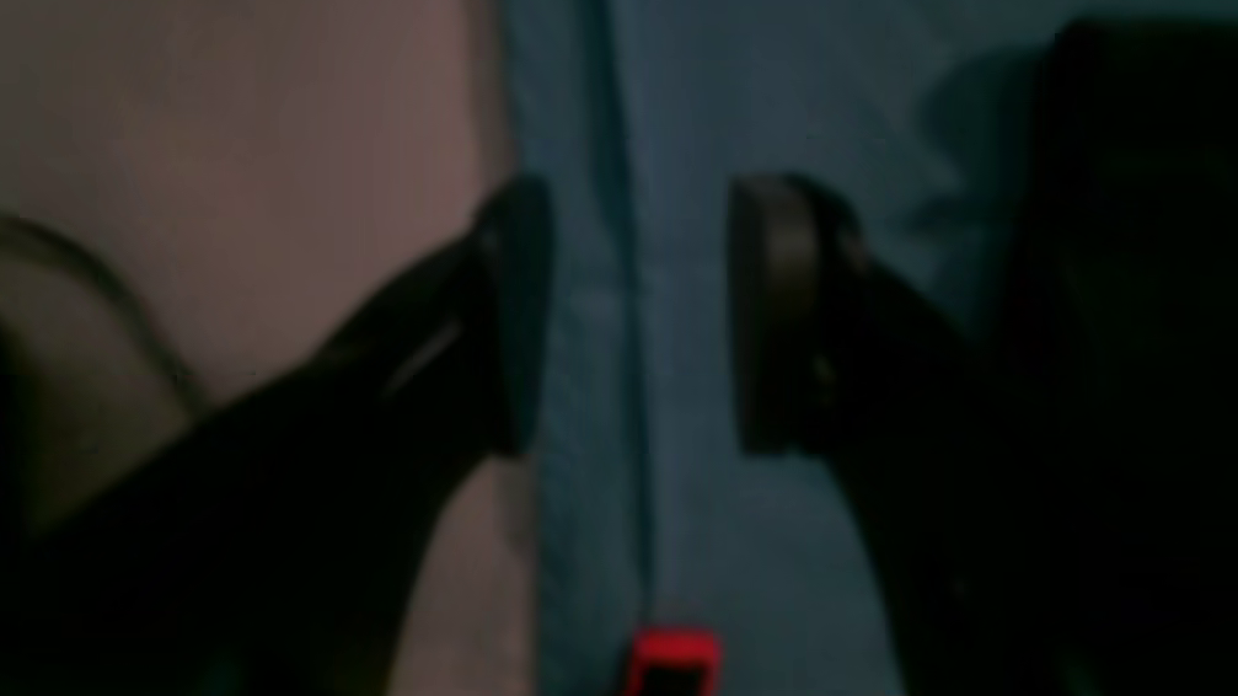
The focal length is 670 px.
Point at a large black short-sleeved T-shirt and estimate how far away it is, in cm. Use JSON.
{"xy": [1228, 229], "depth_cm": 19.6}
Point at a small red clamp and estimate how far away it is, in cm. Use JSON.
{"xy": [671, 667], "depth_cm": 21.3}
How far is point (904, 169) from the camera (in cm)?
19.3
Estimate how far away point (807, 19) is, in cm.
18.1
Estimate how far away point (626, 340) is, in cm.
19.4
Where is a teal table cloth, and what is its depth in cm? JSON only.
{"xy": [798, 10], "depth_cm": 18.0}
